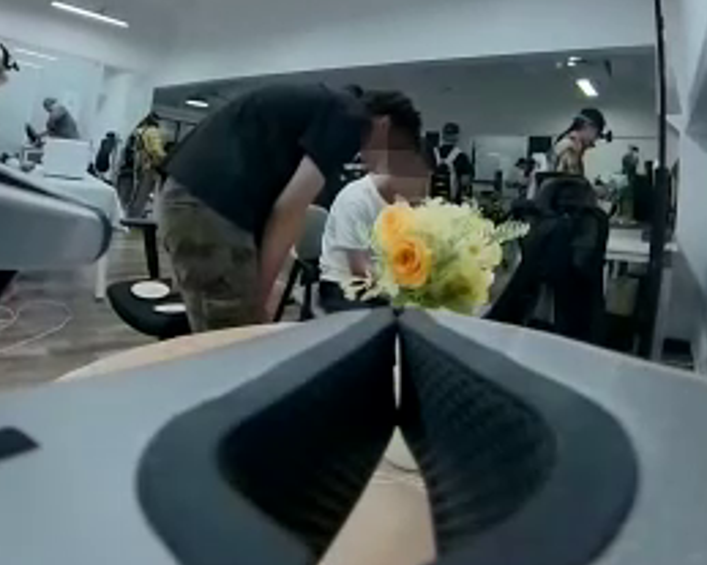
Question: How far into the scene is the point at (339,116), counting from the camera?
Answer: The depth is 1007 mm.

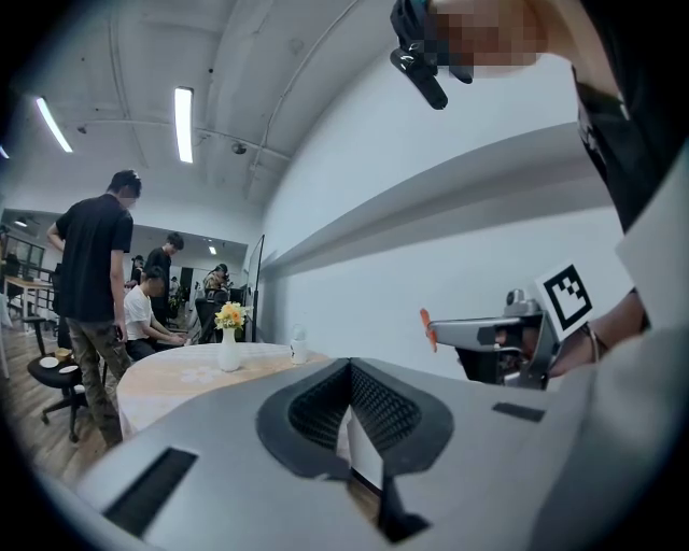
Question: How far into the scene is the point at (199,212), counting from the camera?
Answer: The depth is 2490 mm.

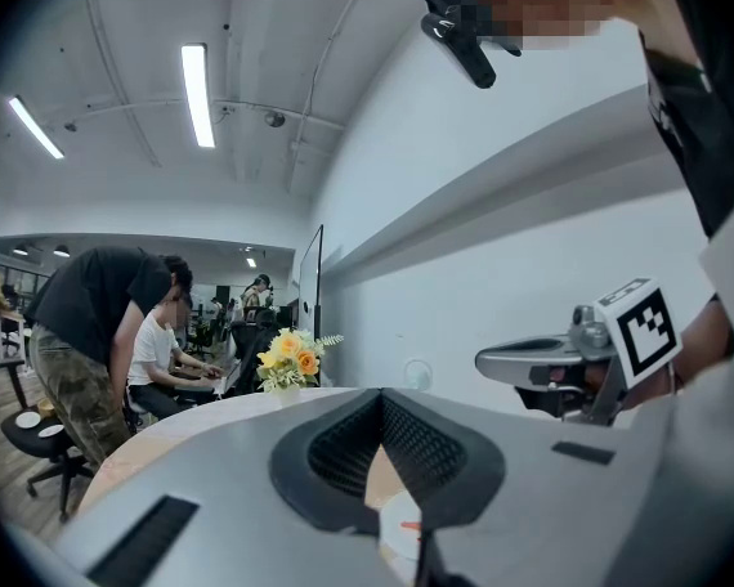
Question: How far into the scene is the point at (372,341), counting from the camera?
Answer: The depth is 1216 mm.

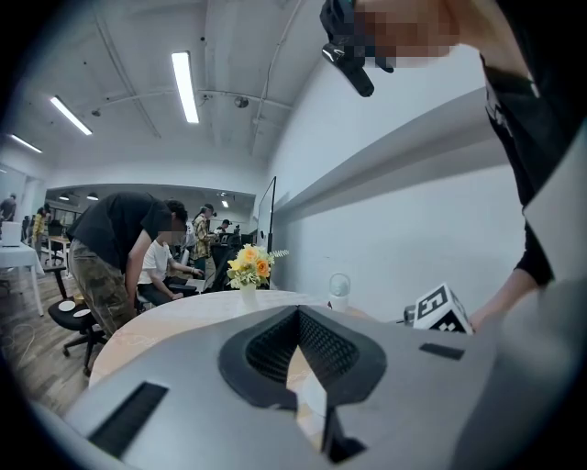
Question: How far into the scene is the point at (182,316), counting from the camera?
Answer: The depth is 425 mm.

